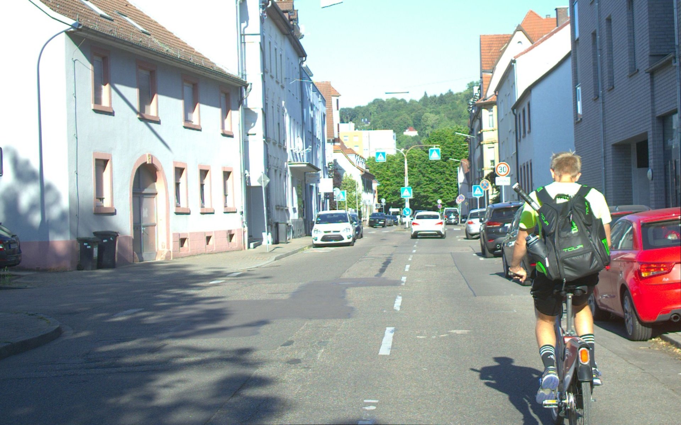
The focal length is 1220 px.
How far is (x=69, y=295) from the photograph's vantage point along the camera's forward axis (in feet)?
83.4

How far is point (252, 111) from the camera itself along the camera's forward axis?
48.7 metres

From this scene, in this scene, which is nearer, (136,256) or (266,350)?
(266,350)

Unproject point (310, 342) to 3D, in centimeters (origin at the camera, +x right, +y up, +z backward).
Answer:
(-32, -154, -1400)

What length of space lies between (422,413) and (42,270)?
2603cm

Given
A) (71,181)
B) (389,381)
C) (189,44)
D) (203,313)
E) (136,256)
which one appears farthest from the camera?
(189,44)

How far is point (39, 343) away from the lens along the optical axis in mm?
14541

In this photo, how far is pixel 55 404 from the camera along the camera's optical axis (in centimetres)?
1032

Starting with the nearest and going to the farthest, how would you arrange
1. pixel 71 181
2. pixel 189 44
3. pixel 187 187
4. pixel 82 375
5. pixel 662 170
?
pixel 82 375
pixel 662 170
pixel 71 181
pixel 187 187
pixel 189 44

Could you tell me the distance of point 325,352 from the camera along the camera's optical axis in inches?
506

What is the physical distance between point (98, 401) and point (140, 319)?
8.32 m

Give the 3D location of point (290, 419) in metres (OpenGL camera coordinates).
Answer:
(-0.35, -1.55, -8.95)

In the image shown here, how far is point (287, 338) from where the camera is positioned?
47.7 ft

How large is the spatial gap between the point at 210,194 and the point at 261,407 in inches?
1369

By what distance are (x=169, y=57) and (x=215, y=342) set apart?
85.7ft

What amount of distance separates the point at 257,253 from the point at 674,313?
1220 inches

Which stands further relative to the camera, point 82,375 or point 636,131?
point 636,131

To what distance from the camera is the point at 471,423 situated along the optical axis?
28.6 feet

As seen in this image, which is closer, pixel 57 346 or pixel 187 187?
pixel 57 346

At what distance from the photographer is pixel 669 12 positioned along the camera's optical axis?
2777cm

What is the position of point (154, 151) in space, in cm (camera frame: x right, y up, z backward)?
(-588, 180, -3883)

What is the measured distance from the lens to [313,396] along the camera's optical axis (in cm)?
995

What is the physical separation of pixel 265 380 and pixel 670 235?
5.09 metres
